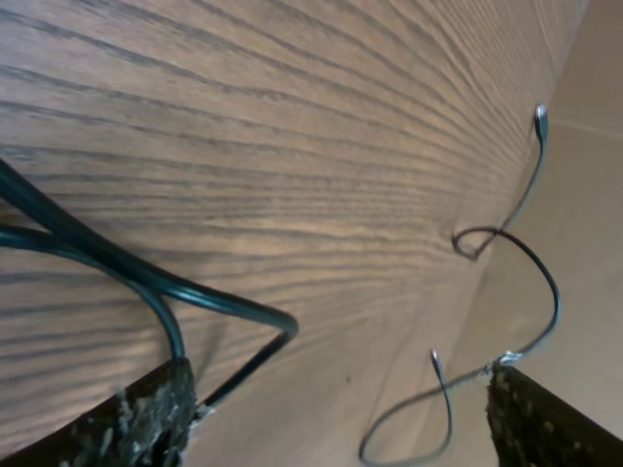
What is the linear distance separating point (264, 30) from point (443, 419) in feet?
2.12

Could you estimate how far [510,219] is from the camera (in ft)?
1.87

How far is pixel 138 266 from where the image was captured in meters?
0.14

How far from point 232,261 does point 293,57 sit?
0.268ft

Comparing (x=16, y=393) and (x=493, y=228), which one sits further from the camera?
(x=493, y=228)

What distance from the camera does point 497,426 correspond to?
87 mm

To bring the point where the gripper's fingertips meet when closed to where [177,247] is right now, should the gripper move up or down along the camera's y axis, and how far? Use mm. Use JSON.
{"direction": "up", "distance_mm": 29}

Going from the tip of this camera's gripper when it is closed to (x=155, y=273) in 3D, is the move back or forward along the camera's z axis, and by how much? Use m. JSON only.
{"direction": "forward", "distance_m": 0.047}

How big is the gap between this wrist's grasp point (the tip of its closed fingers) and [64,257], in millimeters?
83

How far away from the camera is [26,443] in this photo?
132 millimetres

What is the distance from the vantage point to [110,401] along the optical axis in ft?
0.24

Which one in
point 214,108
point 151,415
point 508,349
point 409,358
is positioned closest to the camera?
point 151,415

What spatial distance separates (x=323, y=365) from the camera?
0.903 feet

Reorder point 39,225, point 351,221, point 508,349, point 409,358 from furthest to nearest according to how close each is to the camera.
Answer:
point 508,349, point 409,358, point 351,221, point 39,225

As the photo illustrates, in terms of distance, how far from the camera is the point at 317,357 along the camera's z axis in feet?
0.86

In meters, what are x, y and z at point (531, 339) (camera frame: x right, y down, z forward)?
(0.306, 0.147, 0.559)

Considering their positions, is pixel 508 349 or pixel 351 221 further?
pixel 508 349

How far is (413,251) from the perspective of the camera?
1.076ft

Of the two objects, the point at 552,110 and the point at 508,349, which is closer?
the point at 552,110

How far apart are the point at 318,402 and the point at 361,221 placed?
134 mm

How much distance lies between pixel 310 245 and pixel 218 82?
97 millimetres

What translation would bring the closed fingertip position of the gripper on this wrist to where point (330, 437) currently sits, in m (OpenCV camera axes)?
(0.008, 0.128, 0.238)

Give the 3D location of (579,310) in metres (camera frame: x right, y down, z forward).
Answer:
(0.354, 0.102, 0.524)

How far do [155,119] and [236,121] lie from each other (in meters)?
0.03

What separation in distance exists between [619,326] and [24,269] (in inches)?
24.09

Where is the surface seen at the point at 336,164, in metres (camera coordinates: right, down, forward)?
(0.013, -0.033, 0.203)

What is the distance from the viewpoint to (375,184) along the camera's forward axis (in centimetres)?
24.1
